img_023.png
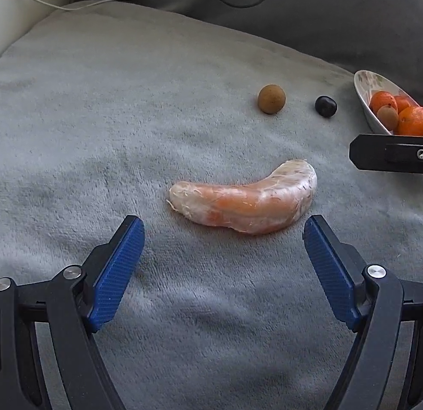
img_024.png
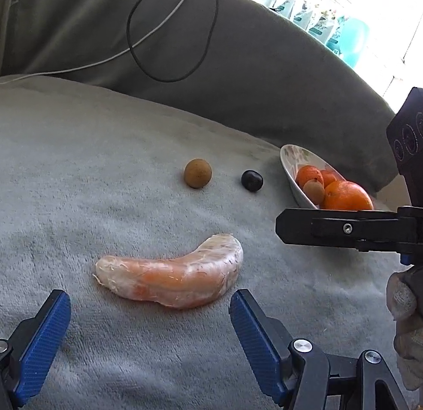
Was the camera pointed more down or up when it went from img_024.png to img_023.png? Down.
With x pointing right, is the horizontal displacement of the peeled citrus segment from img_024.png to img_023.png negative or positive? Positive.
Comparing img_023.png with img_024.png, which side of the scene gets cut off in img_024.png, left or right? Left.
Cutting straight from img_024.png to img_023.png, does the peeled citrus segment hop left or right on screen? Right.
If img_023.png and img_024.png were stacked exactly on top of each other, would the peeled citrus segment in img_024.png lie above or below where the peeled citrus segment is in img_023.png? Below.
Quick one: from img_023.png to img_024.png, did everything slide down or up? Down.
